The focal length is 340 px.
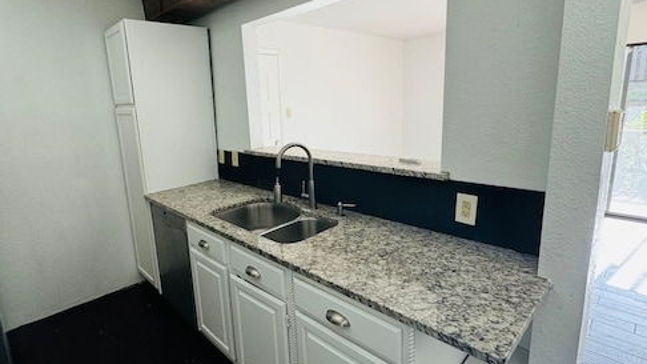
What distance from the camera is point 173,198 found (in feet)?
7.30

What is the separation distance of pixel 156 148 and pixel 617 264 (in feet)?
13.1

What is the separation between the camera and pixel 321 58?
422cm

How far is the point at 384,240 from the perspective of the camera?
1537 mm

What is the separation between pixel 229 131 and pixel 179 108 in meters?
0.41

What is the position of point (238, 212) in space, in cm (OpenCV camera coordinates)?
(-55, 19, 209)

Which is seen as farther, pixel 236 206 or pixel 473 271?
pixel 236 206

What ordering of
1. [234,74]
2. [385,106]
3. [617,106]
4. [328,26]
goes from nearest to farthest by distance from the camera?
[617,106], [234,74], [328,26], [385,106]

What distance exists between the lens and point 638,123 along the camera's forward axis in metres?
4.29

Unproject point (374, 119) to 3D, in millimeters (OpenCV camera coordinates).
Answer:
(760, -978, 5287)

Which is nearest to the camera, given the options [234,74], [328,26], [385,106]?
[234,74]

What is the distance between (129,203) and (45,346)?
1.08 m

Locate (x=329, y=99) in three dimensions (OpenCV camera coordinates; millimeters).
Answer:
(54, -1099, 4440)

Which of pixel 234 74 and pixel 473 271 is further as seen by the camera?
pixel 234 74

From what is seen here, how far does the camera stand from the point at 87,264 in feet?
8.03

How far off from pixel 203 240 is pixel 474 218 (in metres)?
1.36

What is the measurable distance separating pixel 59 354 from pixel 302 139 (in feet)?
10.1

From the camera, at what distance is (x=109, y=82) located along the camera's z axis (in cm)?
239

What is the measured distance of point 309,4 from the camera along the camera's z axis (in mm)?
1849

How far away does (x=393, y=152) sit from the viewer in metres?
5.95

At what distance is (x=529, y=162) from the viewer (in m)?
1.30

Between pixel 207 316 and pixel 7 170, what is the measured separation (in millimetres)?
1649

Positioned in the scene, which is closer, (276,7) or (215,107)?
(276,7)
